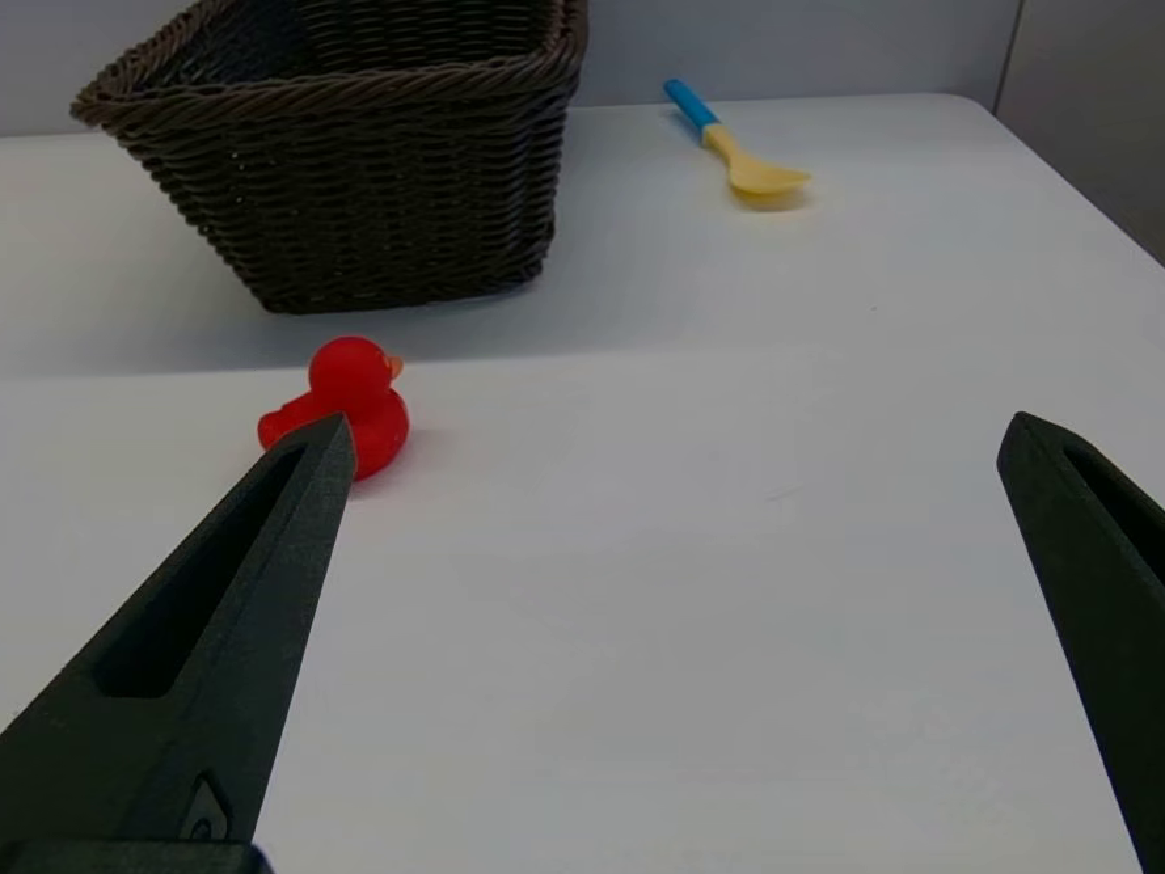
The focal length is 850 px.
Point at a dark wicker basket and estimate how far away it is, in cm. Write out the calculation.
Position in the image: (346, 172)
Edges: (133, 157), (560, 157)
Size in the image = 560 - 133 = 427 px
True size ≈ 16.3 cm
Distance = focal length × true size / size in the image = 850 × 16.3 / 427 = 32.4 cm
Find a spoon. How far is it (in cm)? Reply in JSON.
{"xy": [764, 178], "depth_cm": 46.4}
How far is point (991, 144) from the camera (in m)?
0.514
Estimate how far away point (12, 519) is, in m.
0.276
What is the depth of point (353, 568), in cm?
25.3
